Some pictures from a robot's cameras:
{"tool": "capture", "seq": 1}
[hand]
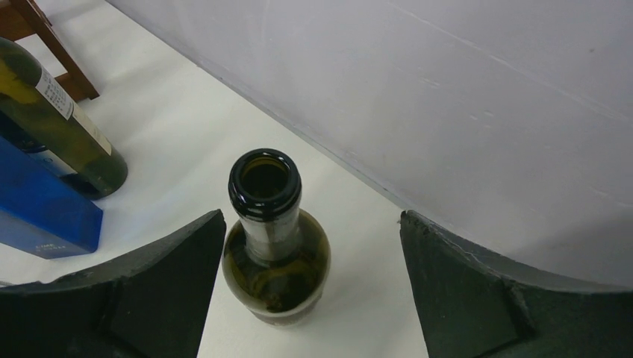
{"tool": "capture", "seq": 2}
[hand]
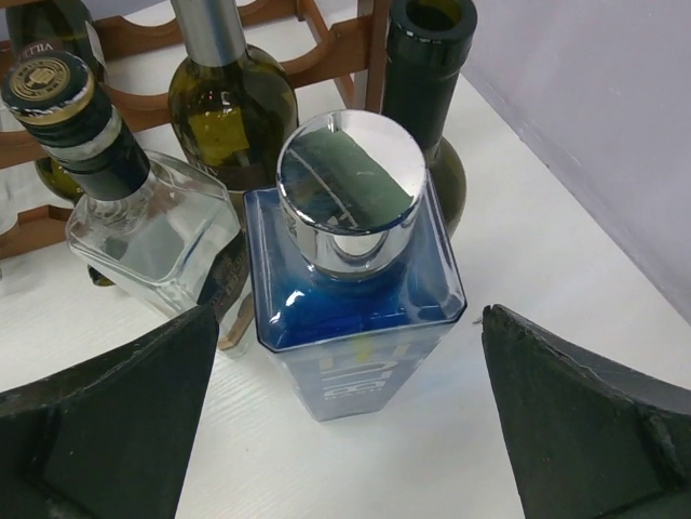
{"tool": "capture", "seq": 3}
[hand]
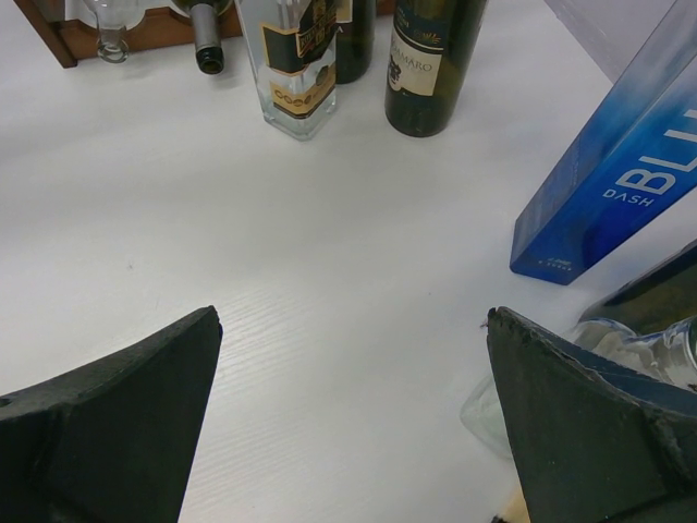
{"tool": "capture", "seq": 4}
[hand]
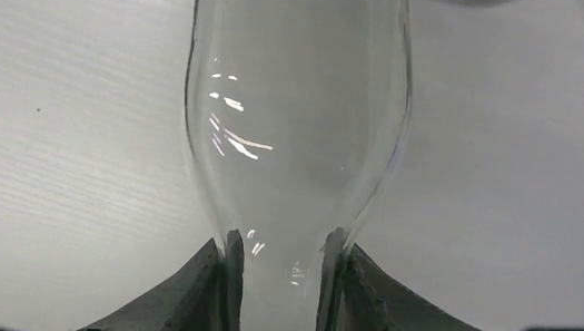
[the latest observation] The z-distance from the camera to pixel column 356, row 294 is ten centimetres.
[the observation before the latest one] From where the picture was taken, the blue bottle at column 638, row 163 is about twenty-seven centimetres away.
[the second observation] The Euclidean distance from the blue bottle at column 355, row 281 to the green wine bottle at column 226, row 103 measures sixteen centimetres.
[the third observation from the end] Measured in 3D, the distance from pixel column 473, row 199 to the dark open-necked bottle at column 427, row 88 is thirty-one centimetres.
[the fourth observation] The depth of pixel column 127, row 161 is twenty-six centimetres.
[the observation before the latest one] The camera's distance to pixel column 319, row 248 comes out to forty-five centimetres.
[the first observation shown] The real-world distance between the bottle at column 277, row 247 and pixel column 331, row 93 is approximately twenty-nine centimetres.
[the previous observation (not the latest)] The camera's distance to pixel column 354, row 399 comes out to thirty-nine centimetres.
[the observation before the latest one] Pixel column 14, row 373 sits forty centimetres from the camera.
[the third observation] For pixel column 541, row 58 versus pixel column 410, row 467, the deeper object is pixel column 541, row 58.
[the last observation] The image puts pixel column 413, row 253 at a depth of twenty-nine centimetres.
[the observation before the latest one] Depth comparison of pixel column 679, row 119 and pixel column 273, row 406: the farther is pixel column 273, row 406.
